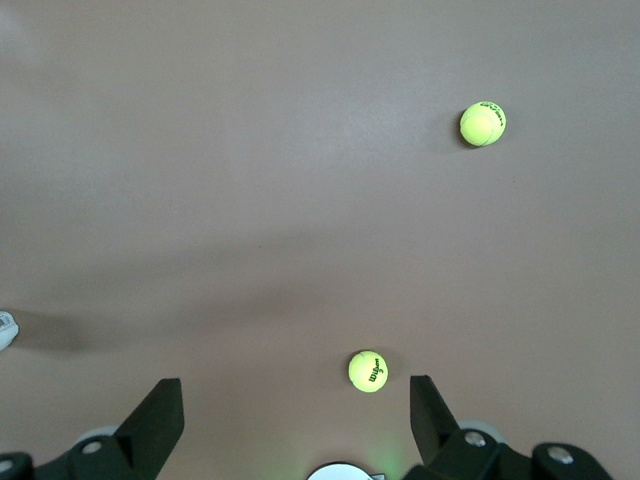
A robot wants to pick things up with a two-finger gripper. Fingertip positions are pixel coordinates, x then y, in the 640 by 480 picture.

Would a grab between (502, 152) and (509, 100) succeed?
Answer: No

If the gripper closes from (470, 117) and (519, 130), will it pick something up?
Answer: No

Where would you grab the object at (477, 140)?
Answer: [[474, 97], [484, 151]]

